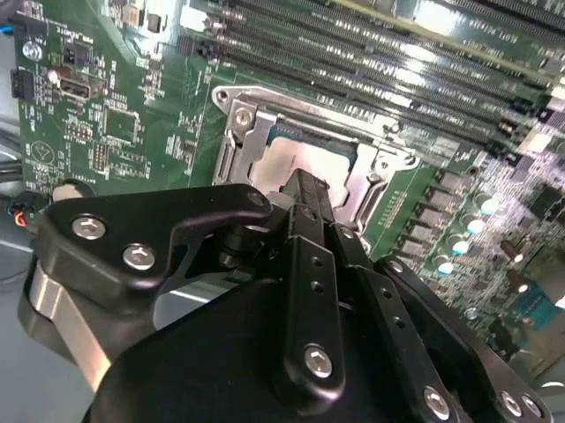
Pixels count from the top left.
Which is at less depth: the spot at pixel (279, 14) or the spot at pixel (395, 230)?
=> the spot at pixel (279, 14)
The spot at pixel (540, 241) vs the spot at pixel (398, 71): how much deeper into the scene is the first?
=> 37 millimeters
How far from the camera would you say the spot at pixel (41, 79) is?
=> 165 millimeters
